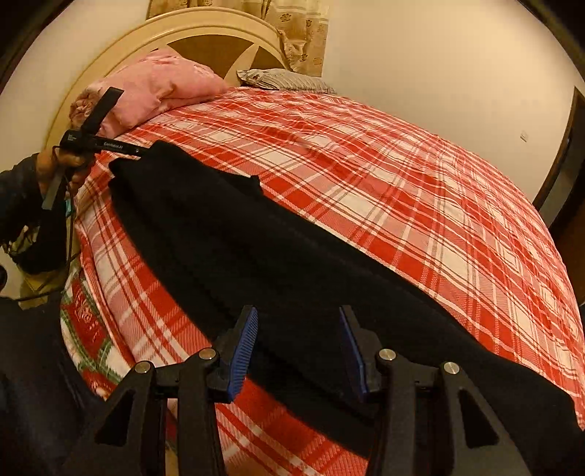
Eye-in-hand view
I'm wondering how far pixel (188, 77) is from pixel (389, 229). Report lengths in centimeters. 80.8
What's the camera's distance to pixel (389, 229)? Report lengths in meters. 0.285
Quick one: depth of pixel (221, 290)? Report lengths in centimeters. 18.9
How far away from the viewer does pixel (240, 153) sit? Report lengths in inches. 14.5
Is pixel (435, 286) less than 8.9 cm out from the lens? no
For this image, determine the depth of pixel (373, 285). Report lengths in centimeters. 18.4
